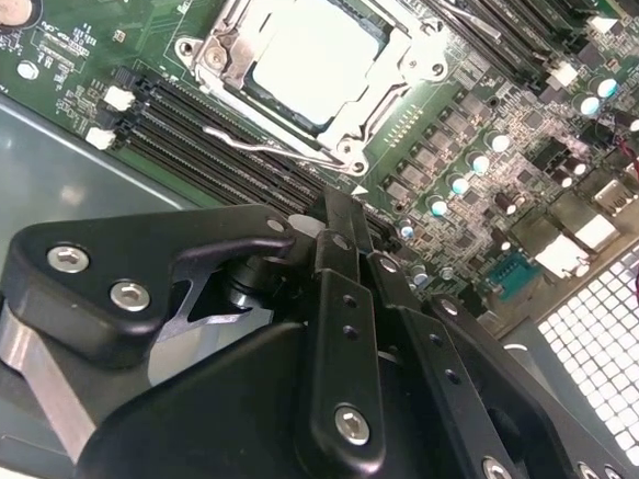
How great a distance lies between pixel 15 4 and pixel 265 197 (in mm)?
131

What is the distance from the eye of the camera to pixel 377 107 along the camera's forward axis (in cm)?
19.7

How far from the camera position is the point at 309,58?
0.183m

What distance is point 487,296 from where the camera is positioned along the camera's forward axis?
0.261m

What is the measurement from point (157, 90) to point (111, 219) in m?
0.127

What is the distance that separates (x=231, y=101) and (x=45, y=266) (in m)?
0.146

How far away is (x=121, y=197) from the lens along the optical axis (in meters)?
0.210

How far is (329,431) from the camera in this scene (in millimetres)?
61

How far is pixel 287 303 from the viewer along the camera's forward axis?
11.1cm

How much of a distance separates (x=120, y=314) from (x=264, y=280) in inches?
1.84

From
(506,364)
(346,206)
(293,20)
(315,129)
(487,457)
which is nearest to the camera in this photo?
(487,457)

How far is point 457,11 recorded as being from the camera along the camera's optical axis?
18.2cm

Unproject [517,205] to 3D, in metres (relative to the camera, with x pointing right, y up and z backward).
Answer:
(0.104, 0.018, -0.230)

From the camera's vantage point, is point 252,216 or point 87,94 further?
point 87,94

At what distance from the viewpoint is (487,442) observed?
71 mm

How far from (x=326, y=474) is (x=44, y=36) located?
206 mm

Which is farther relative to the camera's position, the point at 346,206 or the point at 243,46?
the point at 243,46

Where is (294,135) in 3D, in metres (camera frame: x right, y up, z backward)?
(-0.012, 0.050, -0.206)

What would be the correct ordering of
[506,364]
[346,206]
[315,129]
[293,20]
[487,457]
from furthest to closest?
[315,129], [293,20], [346,206], [506,364], [487,457]

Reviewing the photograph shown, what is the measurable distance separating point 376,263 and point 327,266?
0.022 m

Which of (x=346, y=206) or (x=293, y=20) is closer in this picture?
(x=346, y=206)

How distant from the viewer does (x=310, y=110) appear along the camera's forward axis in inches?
7.63

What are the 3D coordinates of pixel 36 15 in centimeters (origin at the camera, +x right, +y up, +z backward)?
(-11.7, 9.3, -17.3)
